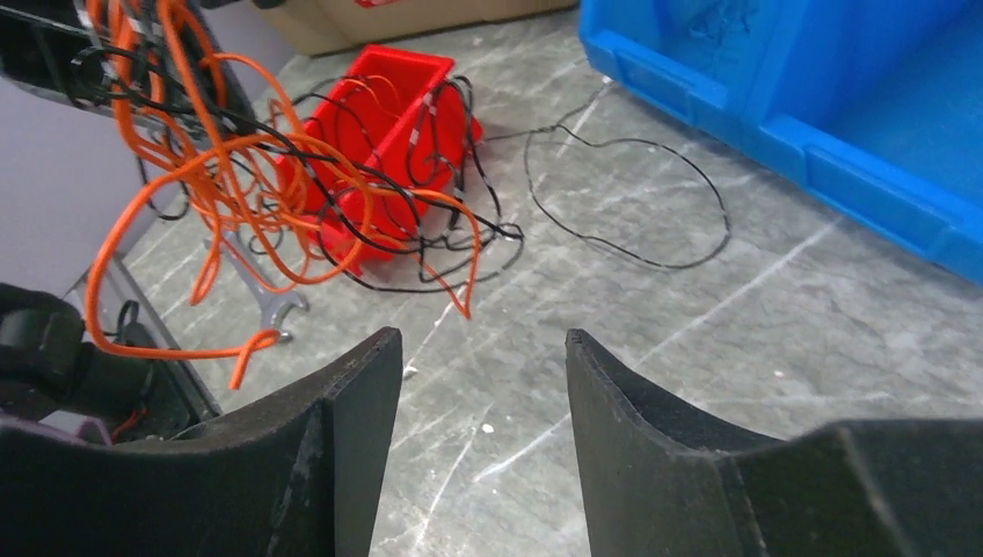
To push the smooth blue plastic bin at (830, 84) off the farther of the photo's left and right edges, which side of it do I poke, right or left?
A) left
B) right
B)
Sharing only one half of the picture, right or left, which half would mostly leave out the wrench at (275, 302)?
A) right
B) left
A)
Swinging the camera left or right would put the wrench at (275, 302) closer to the centre of view. Which is it?
A) right
B) left
B)
